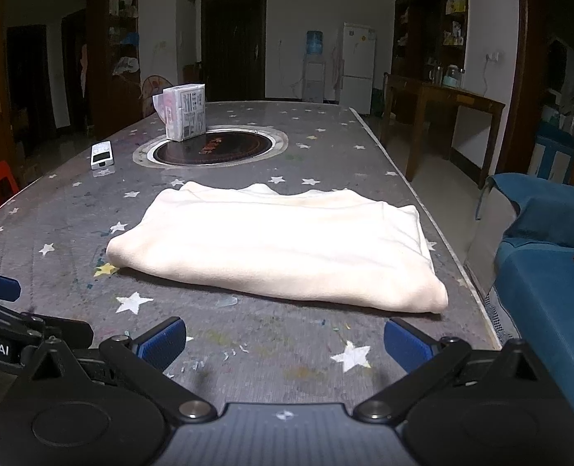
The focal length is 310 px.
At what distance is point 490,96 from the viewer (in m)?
1.976

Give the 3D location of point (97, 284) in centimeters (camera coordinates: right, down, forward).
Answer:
(-17.0, 4.5, 23.5)

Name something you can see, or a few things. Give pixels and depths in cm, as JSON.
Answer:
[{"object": "cream garment", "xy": [281, 244], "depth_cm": 25.3}]

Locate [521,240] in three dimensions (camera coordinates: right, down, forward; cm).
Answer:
(86.2, 1.6, 88.7)

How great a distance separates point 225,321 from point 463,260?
1549 mm

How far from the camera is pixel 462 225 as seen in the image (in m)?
1.725

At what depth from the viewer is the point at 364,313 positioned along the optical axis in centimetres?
22.4

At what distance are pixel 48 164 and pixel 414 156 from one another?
12.246 ft

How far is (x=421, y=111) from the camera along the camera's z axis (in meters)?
1.951

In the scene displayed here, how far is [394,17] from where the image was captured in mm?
3842

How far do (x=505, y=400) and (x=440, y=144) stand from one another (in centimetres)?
352.8

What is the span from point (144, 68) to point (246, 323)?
14.899 feet

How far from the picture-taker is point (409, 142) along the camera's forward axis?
3222 millimetres

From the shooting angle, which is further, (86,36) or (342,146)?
(86,36)

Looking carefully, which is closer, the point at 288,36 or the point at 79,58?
the point at 79,58

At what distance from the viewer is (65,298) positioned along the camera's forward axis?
8.50 inches

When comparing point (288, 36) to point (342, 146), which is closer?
point (342, 146)

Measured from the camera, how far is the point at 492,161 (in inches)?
81.65
